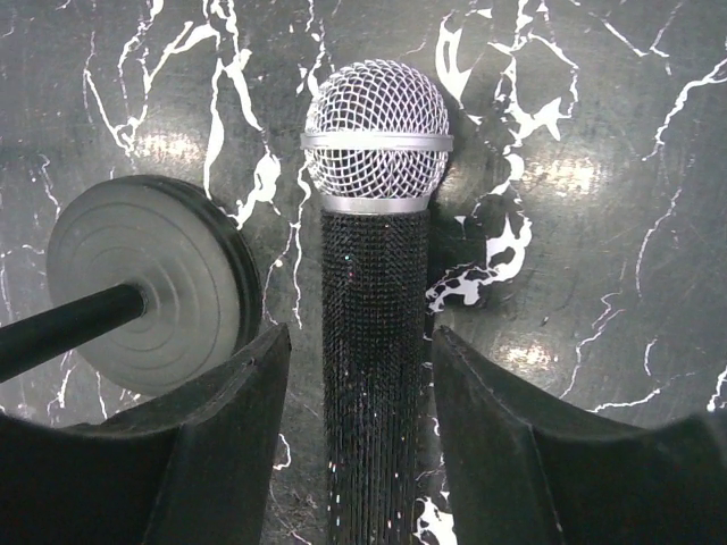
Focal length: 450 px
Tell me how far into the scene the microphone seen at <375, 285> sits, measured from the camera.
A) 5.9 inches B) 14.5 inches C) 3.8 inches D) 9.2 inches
A
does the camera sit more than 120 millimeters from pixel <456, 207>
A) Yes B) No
A
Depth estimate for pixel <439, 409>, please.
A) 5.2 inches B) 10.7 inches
A
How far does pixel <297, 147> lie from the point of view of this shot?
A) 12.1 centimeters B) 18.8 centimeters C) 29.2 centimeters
B
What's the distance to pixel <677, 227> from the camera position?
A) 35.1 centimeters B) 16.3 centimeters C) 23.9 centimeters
B
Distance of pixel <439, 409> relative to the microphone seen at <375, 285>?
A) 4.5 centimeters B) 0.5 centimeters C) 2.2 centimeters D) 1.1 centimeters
A
